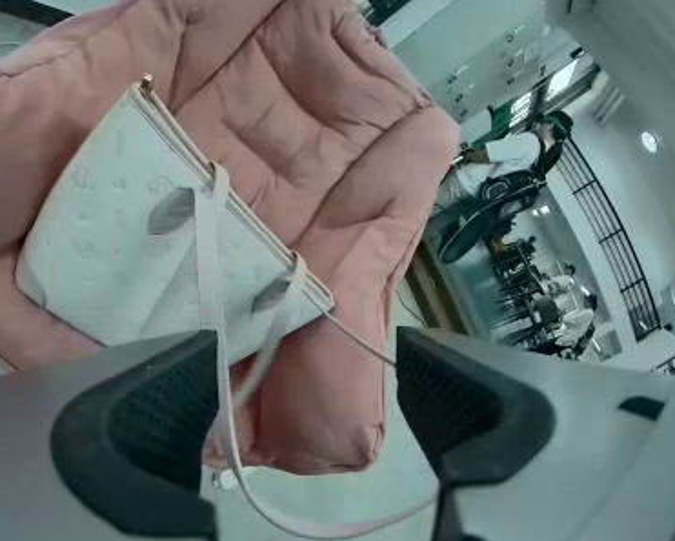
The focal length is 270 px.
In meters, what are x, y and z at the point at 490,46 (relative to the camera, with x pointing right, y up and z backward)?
(1.000, 1.298, -1.232)

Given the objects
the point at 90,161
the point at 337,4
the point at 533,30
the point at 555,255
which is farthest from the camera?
the point at 555,255

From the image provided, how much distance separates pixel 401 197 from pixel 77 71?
566mm

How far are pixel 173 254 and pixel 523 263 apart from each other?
5211mm

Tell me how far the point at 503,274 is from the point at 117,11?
5356 mm

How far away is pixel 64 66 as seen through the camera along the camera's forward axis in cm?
15.6

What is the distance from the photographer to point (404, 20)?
4.644ft

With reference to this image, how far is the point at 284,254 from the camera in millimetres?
332

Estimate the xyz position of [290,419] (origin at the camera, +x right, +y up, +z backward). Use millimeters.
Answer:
(-60, -207, -374)

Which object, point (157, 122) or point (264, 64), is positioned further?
point (264, 64)

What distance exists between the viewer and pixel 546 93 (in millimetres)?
3563

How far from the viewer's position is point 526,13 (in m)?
1.033

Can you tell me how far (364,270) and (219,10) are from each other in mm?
520

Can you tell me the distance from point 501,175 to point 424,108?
134.8cm

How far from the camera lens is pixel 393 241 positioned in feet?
1.754

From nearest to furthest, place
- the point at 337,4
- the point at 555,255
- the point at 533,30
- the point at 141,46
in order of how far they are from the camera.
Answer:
the point at 141,46 < the point at 337,4 < the point at 533,30 < the point at 555,255

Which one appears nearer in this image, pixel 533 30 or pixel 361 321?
pixel 361 321

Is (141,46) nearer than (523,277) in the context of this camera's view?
Yes

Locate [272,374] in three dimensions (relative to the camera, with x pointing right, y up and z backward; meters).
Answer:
(-0.094, -0.158, -0.413)

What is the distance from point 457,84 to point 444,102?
0.576 ft

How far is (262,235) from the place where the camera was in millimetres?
298

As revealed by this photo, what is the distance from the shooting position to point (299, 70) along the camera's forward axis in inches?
17.69

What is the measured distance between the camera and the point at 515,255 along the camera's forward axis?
14.378 ft
